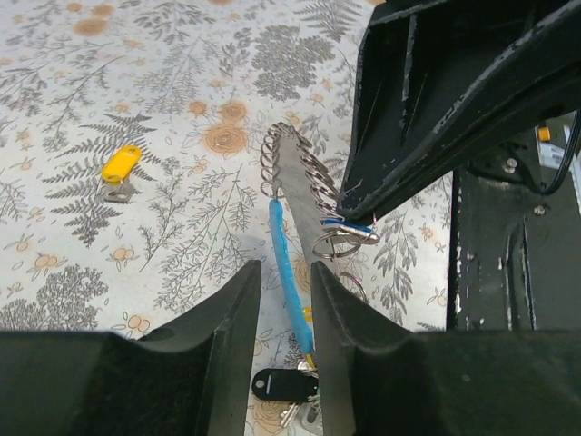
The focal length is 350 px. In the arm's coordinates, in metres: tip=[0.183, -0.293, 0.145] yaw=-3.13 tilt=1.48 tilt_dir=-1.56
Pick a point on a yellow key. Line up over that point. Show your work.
Yellow key: pixel (120, 165)
Spot straight below the gripper: (273, 349)
Offset right in the picture: about -0.147 m
Offset up in the picture: about 0.159 m
Picture right, in the arm's axes = (cos(yaw), sin(yaw)) = (cos(-3.13), sin(-3.13)) = (-1.000, -0.012)
Picture up, in the arm's axes = (-sin(yaw), cos(yaw)) = (0.012, -1.000)
Move = offset right * picture right + offset up * picture up = -0.147 * (-1.000, -0.012) + 0.159 * (0.012, -1.000) = (0.149, -0.157) m
Target = tip + move = (0.183, -0.293) + (0.149, -0.157) = (0.332, -0.450) m
Distance to move = sqrt(0.149^2 + (-0.157)^2) = 0.216 m
Lined up to begin with (within 0.02 m)? 0.216 >= 0.02, so no
